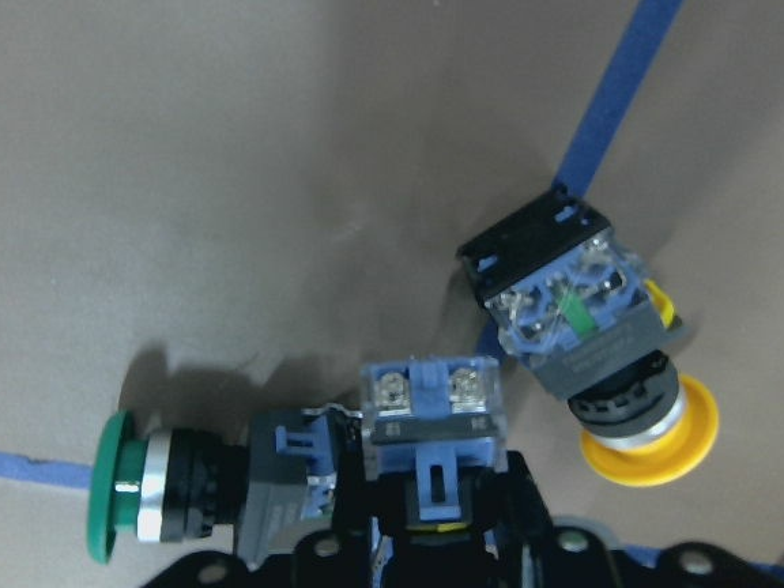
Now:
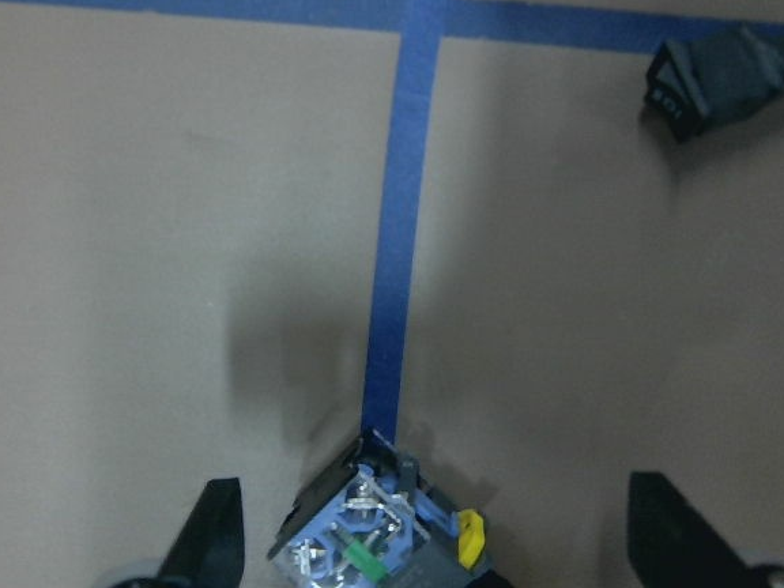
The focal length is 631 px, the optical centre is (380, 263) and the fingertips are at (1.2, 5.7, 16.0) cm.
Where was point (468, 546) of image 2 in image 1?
[664, 310]
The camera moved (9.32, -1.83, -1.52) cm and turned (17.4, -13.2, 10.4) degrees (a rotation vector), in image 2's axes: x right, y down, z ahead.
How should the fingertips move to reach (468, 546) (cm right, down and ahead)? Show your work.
Match in image 1: (664, 310)
Lens distortion: small
Corrected for the turn = (664, 310) rotated by (-17.4, 13.2, -10.4) degrees = (915, 456)
Shift in x = 915 - 468 = 447 px
Pixels from centre = 915 - 380 = 535 px
Depth = (focal length * move right - pixels from centre * move ahead) / shift = (631 * 9.32 - 535 * (-1.52)) / 447 = (5880.92 - (-813.2)) / 447 = 6694.12 / 447 = 15.0 cm
Right of the camera = (x - centre x) * depth / focal length = (468 - 380) * 15.0 / 631 = 2.1 cm
Down from the camera = (y - centre y) * depth / focal length = (546 - 263) * 15.0 / 631 = 6.7 cm
From the fingertips = (right, down, depth) - fingertips = (2.1, 6.7, 15.0) - (1.2, 5.7, 16.0) = (0.9, 1.0, -1.0) cm
Would closing now pinch that exact spot? yes
